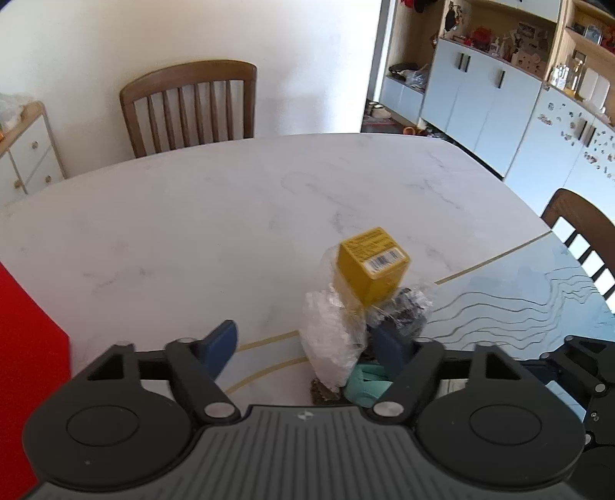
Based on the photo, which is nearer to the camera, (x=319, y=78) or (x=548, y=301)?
(x=548, y=301)

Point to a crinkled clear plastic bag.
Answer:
(333,339)

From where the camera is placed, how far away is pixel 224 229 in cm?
26.2

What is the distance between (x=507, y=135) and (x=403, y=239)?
77.06 inches

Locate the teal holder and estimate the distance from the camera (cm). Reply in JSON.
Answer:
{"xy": [365, 381], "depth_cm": 15.4}

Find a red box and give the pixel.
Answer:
(27, 346)

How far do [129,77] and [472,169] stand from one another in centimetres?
101.2

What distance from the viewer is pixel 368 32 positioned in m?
0.881

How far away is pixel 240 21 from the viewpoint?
0.707 metres

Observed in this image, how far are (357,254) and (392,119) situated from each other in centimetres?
284.6

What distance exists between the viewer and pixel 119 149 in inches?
33.47

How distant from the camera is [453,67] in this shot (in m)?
1.669

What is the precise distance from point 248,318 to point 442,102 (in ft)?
8.089

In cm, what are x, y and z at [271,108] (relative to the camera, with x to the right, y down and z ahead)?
(-12.9, -57.4, 101.2)

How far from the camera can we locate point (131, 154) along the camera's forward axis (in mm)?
888

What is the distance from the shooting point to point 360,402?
0.494 ft

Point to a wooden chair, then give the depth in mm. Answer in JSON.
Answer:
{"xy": [192, 104], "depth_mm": 821}

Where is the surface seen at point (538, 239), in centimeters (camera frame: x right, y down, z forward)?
(32.5, -2.3, 30.4)

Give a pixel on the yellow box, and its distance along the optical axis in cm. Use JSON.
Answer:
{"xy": [372, 265], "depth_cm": 15.3}

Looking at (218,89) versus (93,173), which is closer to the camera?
(93,173)

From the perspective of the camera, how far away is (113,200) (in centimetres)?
28.0

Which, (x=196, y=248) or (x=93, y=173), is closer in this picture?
(x=196, y=248)
